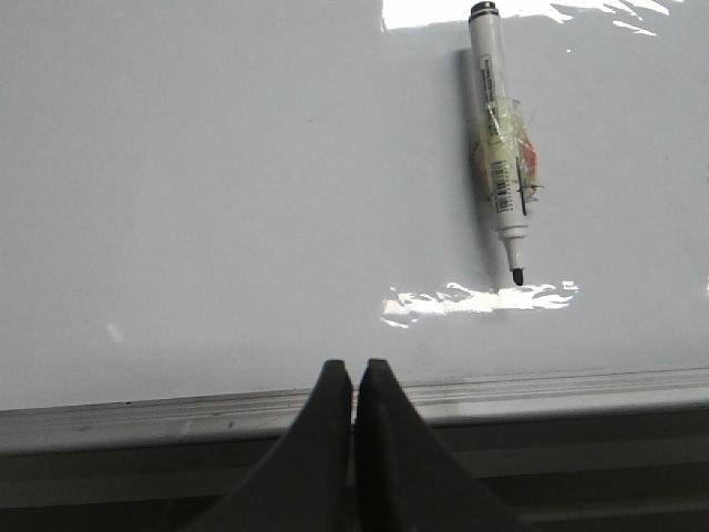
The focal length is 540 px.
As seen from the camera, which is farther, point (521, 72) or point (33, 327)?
point (521, 72)

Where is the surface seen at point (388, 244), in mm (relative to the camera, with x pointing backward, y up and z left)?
(-268, 0, -16)

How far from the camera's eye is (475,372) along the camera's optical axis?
0.851 ft

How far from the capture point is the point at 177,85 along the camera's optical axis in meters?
0.279

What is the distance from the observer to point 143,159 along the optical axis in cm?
27.3

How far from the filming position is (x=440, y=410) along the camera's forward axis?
0.827ft

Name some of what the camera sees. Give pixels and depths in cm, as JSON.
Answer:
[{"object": "uncapped marker", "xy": [501, 137], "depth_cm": 25.1}]

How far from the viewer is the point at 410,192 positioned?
272mm

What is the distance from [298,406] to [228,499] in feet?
0.625

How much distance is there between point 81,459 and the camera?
251 millimetres

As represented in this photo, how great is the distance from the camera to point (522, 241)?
269mm

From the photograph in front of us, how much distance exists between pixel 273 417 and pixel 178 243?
94mm

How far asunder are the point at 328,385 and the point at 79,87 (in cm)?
24.8

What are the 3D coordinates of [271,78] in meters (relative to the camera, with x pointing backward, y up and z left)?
(-0.281, 0.085, 0.043)

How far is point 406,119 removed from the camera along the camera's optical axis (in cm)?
27.8

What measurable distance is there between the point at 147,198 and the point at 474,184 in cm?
16.2
